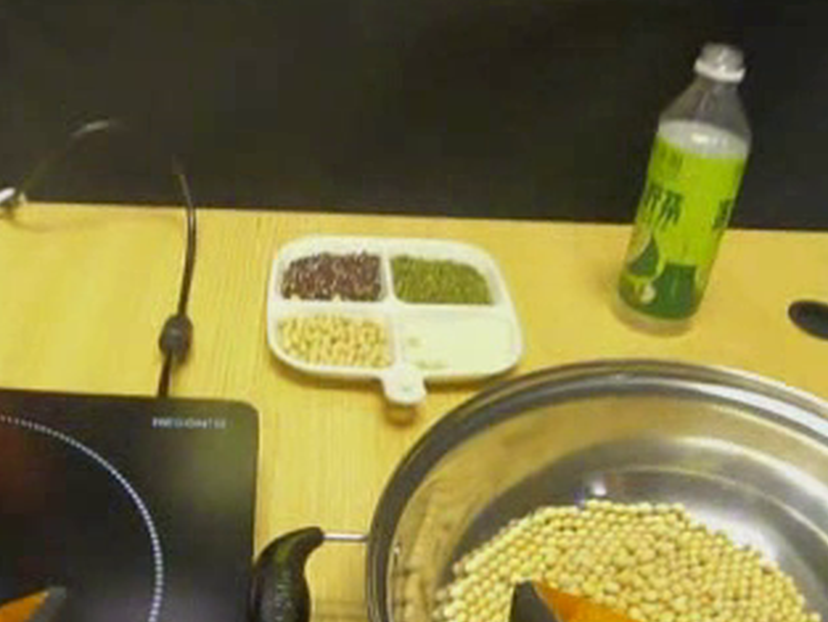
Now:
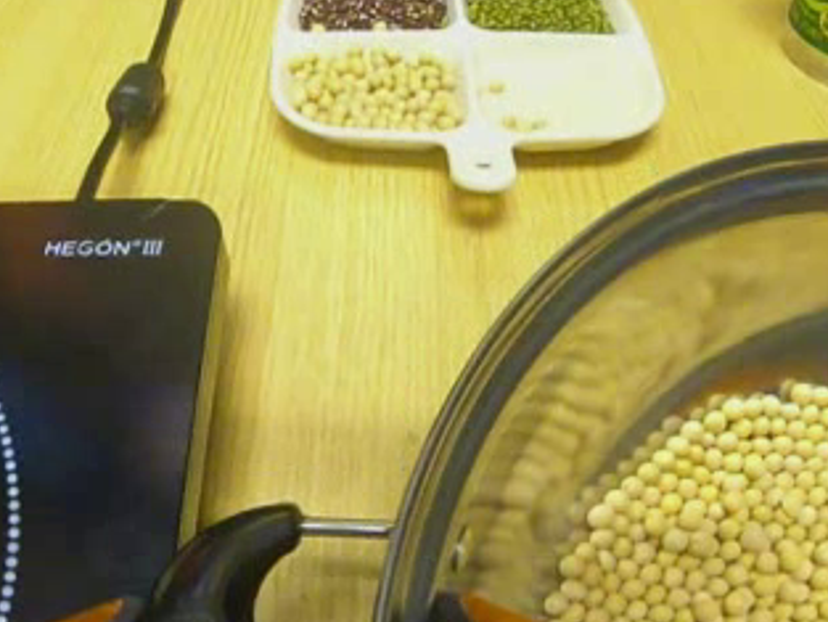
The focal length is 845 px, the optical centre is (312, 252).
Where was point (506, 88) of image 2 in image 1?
[419, 342]
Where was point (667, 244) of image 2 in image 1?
[503, 417]
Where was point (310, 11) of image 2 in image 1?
[288, 285]
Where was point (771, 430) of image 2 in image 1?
[574, 524]
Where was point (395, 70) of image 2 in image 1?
[348, 329]
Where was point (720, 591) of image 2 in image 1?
hidden
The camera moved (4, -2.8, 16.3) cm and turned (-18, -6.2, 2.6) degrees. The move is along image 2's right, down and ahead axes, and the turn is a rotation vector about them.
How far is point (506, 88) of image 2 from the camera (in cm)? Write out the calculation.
Same point in image 1: (419, 342)
Lens distortion: too large to triangulate
Estimated depth ≈ 30.4 cm
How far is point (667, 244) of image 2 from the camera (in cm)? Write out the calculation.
Same point in image 1: (503, 417)
Lens distortion: too large to triangulate
Estimated depth ≈ 17.4 cm
